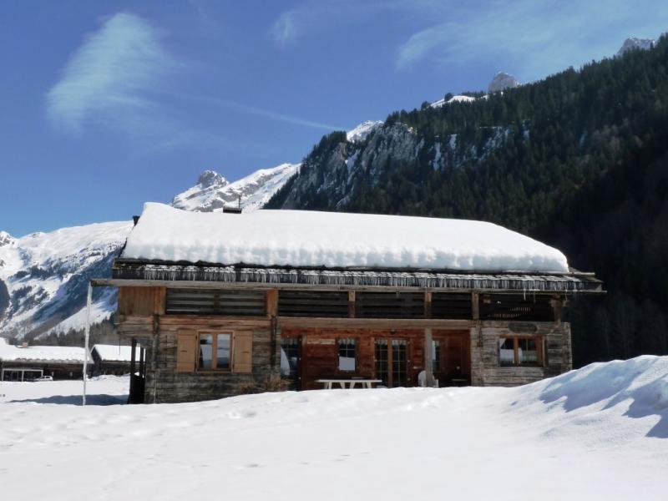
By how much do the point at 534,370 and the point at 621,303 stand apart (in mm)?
60810

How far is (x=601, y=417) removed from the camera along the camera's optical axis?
26.7ft

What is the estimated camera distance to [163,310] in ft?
64.7

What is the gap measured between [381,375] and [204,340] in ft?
20.0

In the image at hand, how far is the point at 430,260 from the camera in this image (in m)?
21.1

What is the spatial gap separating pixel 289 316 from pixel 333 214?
23.8 ft

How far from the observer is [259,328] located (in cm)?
2009

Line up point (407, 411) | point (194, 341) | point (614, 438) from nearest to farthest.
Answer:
point (614, 438) → point (407, 411) → point (194, 341)

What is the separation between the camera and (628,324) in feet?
240

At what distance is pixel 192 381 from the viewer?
19.5 m

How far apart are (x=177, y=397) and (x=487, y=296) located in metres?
10.5

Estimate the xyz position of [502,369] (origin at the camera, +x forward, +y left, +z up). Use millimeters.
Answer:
(20984, -5523, -3906)

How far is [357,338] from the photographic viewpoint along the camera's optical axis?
2191 centimetres

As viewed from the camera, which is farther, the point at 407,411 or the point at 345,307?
the point at 345,307

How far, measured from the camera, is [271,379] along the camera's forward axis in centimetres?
1986

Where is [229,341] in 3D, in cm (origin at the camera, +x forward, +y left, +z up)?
(2034, 333, -288)

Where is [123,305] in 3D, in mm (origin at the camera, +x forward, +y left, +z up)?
(19641, 6478, -1680)

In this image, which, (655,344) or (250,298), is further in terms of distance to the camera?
(655,344)

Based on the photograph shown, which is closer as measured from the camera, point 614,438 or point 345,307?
point 614,438

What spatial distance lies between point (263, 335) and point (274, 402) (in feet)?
21.8

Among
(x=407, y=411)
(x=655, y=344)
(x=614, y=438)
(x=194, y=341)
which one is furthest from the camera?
(x=655, y=344)

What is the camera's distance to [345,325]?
2050 centimetres

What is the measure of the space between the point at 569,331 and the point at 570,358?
3.42ft
